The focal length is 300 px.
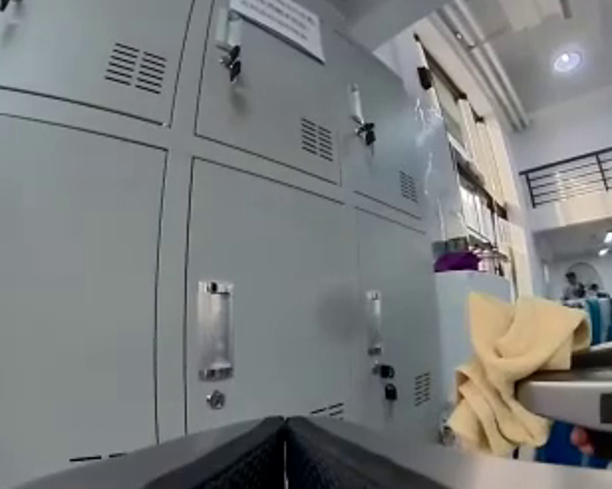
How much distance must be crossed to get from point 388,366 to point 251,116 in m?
0.439

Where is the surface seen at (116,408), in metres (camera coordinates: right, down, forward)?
(-0.174, 0.150, 0.220)

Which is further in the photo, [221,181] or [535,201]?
[535,201]

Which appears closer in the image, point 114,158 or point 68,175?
point 68,175

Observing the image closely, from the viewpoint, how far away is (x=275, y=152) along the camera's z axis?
0.420 m

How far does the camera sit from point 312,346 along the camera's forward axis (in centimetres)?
39.3

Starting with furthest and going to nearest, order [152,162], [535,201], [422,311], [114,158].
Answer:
[535,201] > [422,311] > [152,162] > [114,158]

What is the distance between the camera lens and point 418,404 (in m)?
0.549

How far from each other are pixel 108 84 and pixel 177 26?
0.152 m

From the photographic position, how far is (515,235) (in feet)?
16.885

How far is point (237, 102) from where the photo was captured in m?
0.393

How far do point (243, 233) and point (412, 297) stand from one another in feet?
1.303

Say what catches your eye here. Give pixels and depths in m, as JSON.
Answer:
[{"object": "lockers", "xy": [118, 261], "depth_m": 0.253}, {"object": "cloth", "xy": [515, 362], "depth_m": 0.162}]

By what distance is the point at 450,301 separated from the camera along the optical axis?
671 millimetres

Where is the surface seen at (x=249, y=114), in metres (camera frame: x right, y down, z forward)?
(-0.077, -0.184, 0.402)

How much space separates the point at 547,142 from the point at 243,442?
8378 mm

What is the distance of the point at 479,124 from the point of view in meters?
5.650

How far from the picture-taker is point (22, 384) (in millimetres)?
172
